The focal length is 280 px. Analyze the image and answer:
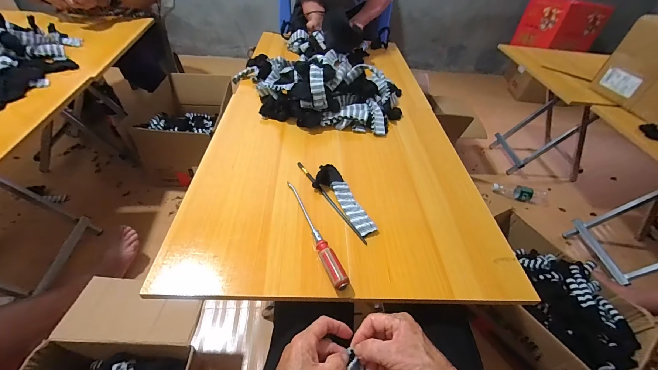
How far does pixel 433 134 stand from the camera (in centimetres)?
76.8

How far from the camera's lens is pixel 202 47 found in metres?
2.232

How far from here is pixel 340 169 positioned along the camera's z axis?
2.019 feet

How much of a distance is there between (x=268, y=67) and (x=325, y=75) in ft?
0.830

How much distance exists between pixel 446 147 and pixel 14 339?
108.2cm

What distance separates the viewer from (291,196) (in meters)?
0.551

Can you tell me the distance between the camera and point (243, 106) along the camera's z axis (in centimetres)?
77.0

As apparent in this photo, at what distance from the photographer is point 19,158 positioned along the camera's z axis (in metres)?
1.180

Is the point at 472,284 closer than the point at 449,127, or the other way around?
the point at 472,284

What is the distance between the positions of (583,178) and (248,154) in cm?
210.9

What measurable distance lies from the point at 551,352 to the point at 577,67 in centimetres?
107.5

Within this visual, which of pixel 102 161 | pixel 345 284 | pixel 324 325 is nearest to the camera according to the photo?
pixel 324 325

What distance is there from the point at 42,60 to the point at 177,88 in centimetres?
60.7

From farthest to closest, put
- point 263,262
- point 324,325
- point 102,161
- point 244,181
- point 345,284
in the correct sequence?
1. point 102,161
2. point 244,181
3. point 263,262
4. point 345,284
5. point 324,325

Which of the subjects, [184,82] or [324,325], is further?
[184,82]

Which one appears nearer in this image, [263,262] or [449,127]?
[263,262]

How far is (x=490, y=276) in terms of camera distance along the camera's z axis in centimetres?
46.2

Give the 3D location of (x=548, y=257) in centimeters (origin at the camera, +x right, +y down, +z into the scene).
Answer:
(69.3, 22.8, 89.0)

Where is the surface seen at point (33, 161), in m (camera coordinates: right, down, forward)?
(-1.280, -0.103, 1.219)

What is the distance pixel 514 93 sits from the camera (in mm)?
2179

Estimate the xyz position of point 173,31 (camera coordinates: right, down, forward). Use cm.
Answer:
(-116.8, -115.4, 211.4)

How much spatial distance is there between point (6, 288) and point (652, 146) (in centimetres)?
187.5

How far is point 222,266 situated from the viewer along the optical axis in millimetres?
434
